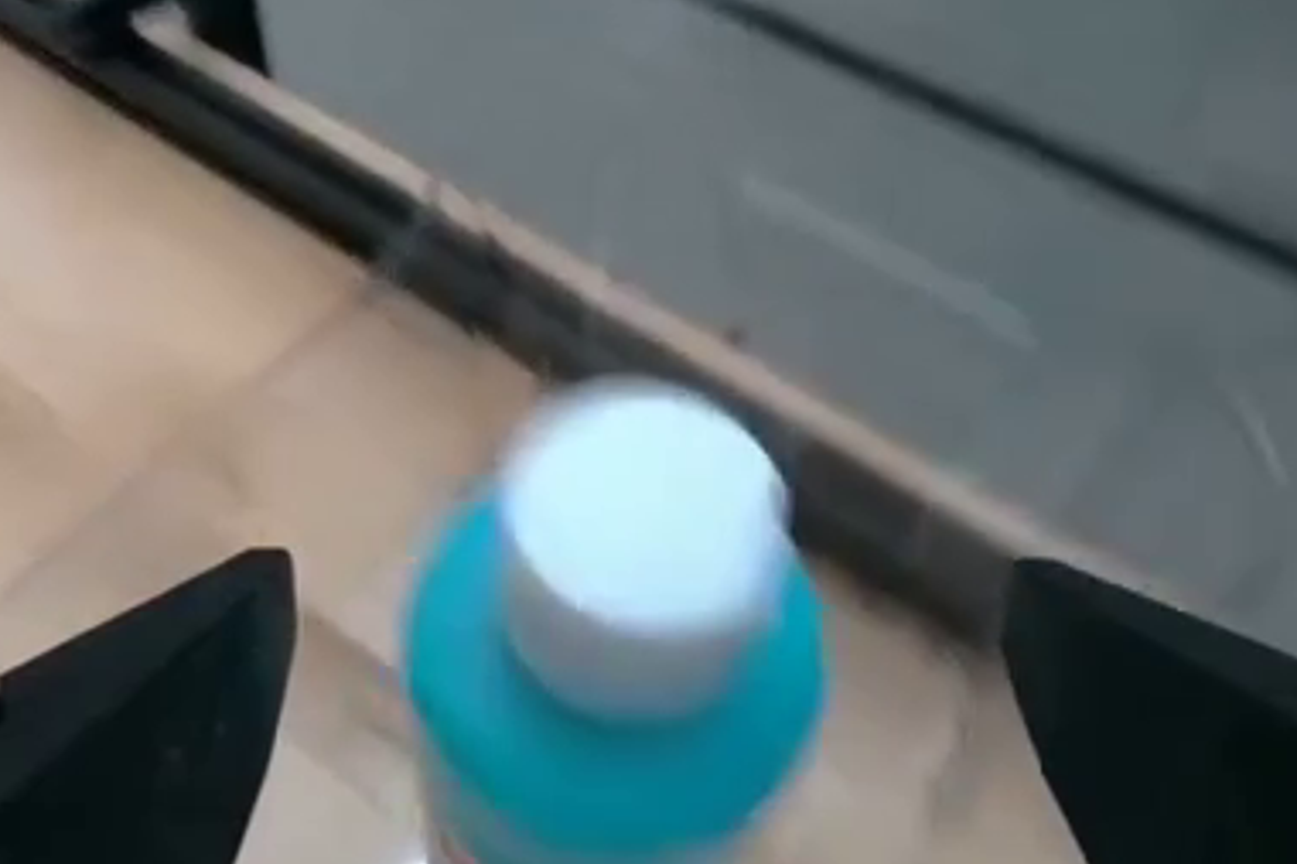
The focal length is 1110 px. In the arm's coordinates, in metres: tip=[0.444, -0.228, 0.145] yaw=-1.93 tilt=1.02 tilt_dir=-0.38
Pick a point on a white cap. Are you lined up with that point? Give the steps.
White cap: pixel (639, 507)
Where the gripper would land if lowered straight down: (656, 601)
Offset right in the image ~ -0.002 m
Offset up in the image ~ 0.006 m
Image right, in the arm's axes = (cos(yaw), sin(yaw)) = (cos(-1.93), sin(-1.93)) = (-0.352, -0.936)
Image up, in the arm's axes = (-sin(yaw), cos(yaw)) = (0.936, -0.352)
Move = offset right * image right + offset up * image up = -0.002 * (-0.352, -0.936) + 0.006 * (0.936, -0.352) = (0.006, 0.000) m
Target = tip + move = (0.444, -0.228) + (0.006, 0.000) = (0.450, -0.228) m
Length of the move = sqrt(0.006**2 + 0.000**2) = 0.006 m
Lined up (within 0.02 m)? 0.006 < 0.02, so yes
